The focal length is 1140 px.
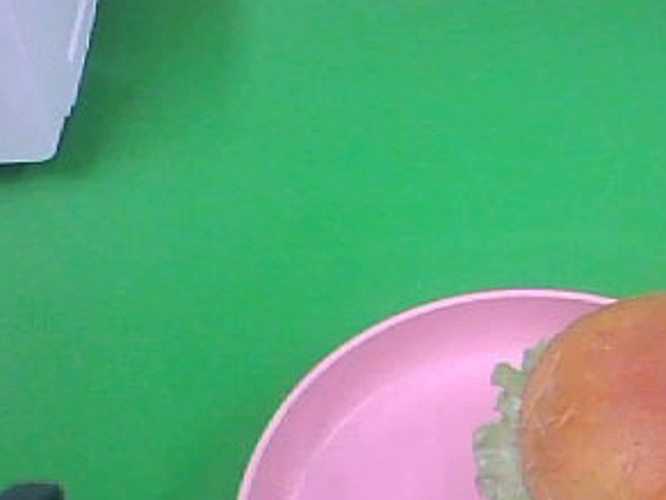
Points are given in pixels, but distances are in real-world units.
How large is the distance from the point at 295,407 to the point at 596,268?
0.15 m

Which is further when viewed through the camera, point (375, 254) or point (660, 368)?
point (375, 254)

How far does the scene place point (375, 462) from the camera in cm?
41.6

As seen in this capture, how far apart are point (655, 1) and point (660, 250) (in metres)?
0.18

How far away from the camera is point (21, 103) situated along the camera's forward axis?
0.50 metres

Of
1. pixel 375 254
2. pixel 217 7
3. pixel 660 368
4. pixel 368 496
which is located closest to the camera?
pixel 660 368

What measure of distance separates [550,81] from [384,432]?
22.6 cm

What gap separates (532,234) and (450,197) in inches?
1.66

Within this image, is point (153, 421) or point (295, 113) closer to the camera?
point (153, 421)

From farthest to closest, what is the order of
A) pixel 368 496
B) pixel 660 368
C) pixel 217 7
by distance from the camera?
pixel 217 7 → pixel 368 496 → pixel 660 368

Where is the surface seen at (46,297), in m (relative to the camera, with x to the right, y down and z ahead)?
(-0.121, 0.020, 0.488)

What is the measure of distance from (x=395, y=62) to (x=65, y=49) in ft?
0.53

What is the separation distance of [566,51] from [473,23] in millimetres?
52

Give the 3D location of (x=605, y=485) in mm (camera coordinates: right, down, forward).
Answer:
(76, 65, 313)

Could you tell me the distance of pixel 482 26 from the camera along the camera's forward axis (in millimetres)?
600

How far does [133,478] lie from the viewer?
424 mm

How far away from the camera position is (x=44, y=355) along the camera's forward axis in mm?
467

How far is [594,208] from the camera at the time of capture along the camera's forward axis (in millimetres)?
505

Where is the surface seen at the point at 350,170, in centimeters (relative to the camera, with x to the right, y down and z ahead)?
(0.8, -3.7, 53.1)

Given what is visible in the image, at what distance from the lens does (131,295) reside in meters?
0.49

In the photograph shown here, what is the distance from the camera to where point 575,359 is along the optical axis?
335 mm

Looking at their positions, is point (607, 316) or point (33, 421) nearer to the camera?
point (607, 316)

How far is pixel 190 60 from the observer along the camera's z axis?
1.945ft
